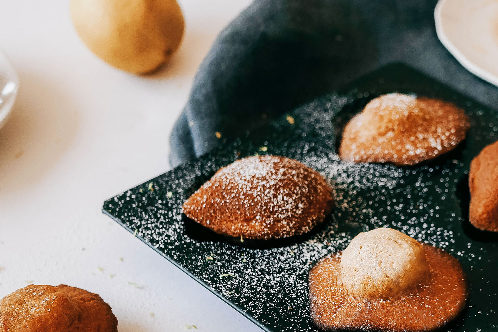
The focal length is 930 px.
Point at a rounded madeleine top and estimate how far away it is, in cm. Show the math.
Pixel: (262, 198)
Edges: (183, 205), (332, 194)
Size in the image = √((332 − 183)² + (205 − 194)²) = 149 px
Real size ≈ 6.8 cm
Depth = focal length × real size ÷ size in the image = 930 × 6.8 ÷ 149 = 42.4 cm
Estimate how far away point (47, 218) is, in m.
0.46
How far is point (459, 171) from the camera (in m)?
0.47
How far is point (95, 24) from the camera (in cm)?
49.9
